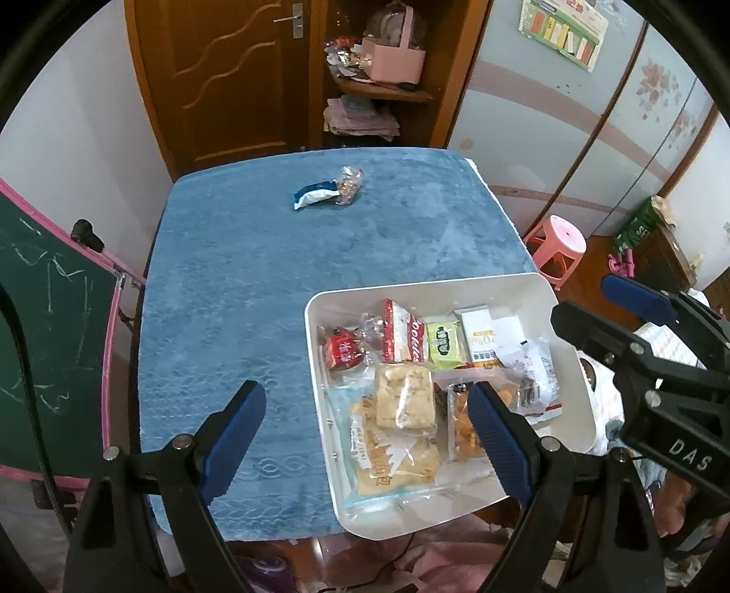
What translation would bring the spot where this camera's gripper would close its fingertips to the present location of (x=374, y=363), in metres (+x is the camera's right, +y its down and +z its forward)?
(0.013, 0.022, 0.161)

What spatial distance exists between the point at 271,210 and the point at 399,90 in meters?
0.67

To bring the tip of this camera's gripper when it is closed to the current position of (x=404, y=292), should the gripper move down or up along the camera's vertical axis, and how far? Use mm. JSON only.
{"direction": "up", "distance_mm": 54}

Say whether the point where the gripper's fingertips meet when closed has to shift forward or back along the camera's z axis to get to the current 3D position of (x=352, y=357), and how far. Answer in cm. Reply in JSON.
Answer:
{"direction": "forward", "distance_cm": 16.2}

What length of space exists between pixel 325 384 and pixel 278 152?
148.3 centimetres

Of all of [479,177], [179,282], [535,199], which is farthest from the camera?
[535,199]

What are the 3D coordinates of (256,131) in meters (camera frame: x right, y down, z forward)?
(-0.566, -0.945, 1.193)

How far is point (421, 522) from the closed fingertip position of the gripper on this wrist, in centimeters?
18.5

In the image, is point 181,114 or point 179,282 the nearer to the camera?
point 179,282

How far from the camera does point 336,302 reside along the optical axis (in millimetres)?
295

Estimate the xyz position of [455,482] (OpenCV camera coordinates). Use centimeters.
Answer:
(10.5, 19.6, 26.1)

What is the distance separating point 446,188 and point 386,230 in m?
0.19

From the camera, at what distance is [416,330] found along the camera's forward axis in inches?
12.81

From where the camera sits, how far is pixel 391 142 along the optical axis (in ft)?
3.44

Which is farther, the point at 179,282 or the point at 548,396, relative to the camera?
the point at 179,282

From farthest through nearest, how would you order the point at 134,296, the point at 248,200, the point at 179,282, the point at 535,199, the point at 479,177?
the point at 535,199, the point at 134,296, the point at 479,177, the point at 248,200, the point at 179,282

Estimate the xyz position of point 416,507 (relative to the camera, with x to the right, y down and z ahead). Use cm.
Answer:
(5.8, 21.6, 24.8)

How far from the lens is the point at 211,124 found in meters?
1.06

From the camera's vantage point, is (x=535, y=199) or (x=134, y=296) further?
(x=535, y=199)

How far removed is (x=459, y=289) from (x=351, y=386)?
0.559 ft

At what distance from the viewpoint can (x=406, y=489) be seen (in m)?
0.25

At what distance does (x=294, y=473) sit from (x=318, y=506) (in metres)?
0.05

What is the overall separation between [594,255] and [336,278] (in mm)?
2106

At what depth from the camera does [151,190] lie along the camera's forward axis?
3.402ft

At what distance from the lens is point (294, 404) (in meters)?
0.31

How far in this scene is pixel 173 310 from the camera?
1.120ft

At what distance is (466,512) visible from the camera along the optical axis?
0.20 meters
